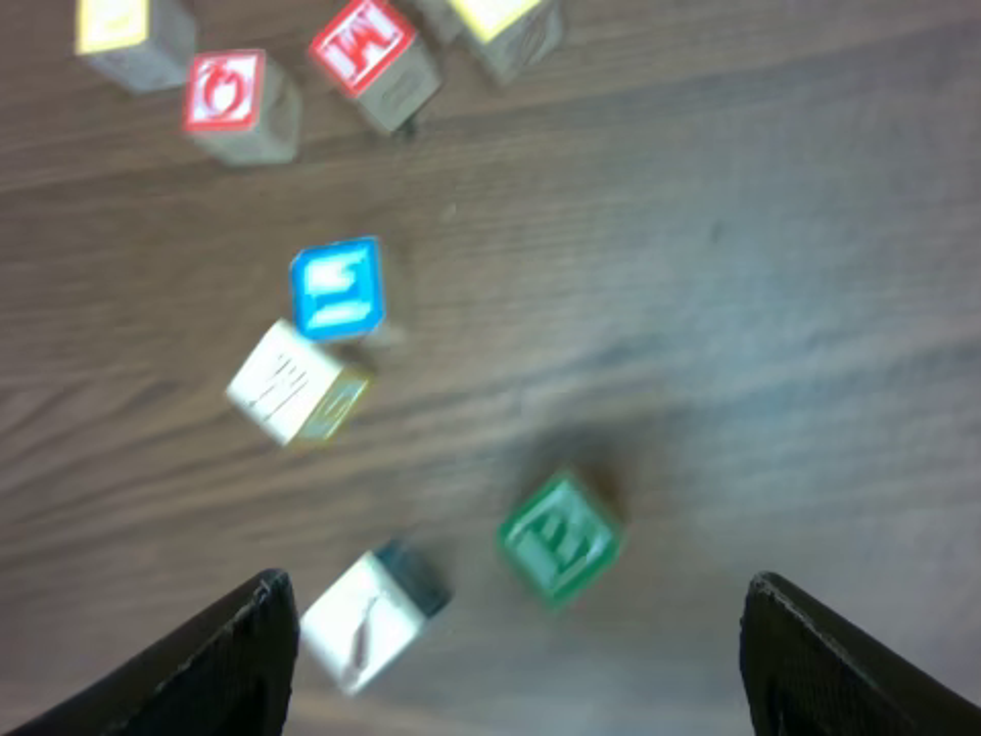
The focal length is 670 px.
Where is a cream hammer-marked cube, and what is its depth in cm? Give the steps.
Pixel: (297, 389)
Endpoints: (250, 357), (342, 422)
Size in pixels = sqrt((342 - 250)^2 + (422 - 357)^2) = 113 px
Actual size: about 3.9 cm
Depth = focal length * actual size / size in pixels = 670 * 3.9 / 113 = 23.1 cm
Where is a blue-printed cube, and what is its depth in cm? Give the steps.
Pixel: (350, 307)
Endpoints: (295, 291), (401, 291)
Size in pixels = 401 - 295 = 106 px
Actual size: about 3.6 cm
Depth = focal length * actual size / size in pixels = 670 * 3.6 / 106 = 22.8 cm
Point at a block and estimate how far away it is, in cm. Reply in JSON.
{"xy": [137, 33], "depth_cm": 25.0}
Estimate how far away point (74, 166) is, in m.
0.288
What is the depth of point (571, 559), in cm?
19.8
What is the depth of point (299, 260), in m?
0.226
